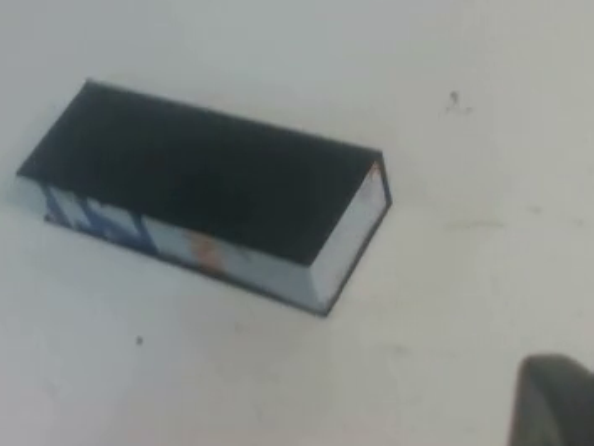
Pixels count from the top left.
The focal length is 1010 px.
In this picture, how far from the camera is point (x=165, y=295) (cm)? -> 45.1
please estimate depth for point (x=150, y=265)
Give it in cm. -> 46.3
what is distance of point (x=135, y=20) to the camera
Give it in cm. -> 56.2
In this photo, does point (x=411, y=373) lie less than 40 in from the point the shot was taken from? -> Yes.
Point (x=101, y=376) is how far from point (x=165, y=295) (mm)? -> 46
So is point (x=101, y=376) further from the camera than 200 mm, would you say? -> Yes.
